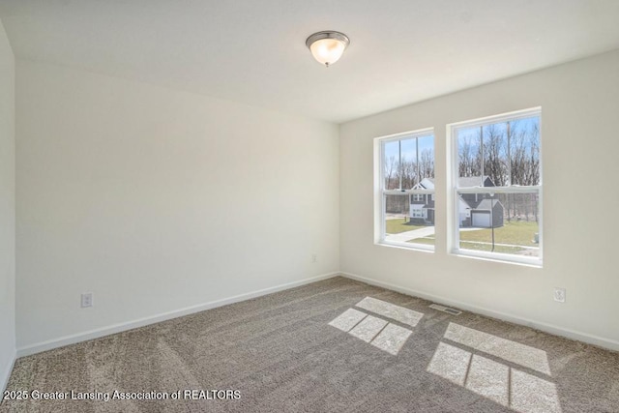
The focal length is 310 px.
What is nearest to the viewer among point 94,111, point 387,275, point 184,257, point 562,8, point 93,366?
point 562,8

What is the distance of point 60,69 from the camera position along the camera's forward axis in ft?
9.16

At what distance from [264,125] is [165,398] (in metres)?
3.18

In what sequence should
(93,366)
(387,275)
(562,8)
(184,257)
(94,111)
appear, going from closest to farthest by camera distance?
(562,8)
(93,366)
(94,111)
(184,257)
(387,275)

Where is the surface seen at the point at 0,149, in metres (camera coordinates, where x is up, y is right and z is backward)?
(0.39, -2.13, -2.15)

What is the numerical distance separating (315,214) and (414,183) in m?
1.51

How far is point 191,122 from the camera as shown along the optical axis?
3.54 metres

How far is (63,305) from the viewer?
9.19 feet

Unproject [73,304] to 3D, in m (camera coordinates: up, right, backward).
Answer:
(-0.89, -2.15, -2.85)

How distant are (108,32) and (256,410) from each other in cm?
279

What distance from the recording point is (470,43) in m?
2.45

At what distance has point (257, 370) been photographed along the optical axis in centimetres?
238

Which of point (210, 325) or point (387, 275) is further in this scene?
point (387, 275)

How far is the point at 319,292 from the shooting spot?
14.0ft

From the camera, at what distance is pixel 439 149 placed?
12.6 feet

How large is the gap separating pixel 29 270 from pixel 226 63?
2457 millimetres

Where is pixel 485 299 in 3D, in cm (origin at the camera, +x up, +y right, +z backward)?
(-102, 193, -343)

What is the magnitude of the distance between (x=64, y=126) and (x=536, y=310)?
4.76 m

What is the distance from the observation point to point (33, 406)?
1.99m

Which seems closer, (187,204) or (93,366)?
(93,366)

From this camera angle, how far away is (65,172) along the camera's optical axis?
281 cm

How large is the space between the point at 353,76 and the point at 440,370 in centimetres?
270
